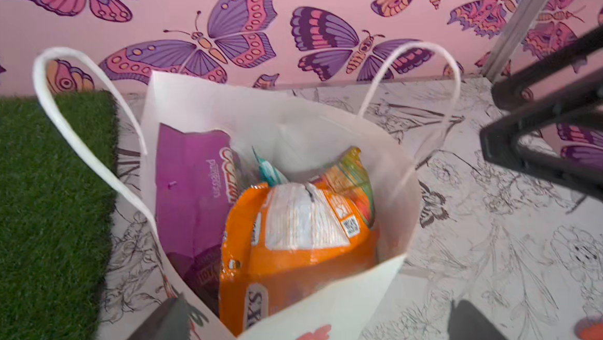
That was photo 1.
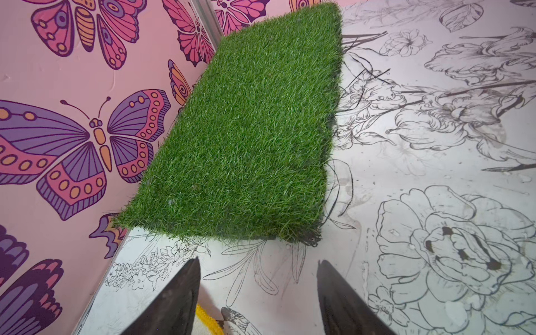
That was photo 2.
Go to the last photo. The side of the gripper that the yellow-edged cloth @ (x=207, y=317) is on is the left.
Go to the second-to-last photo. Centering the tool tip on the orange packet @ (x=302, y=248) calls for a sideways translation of 0.4 inches to the left.
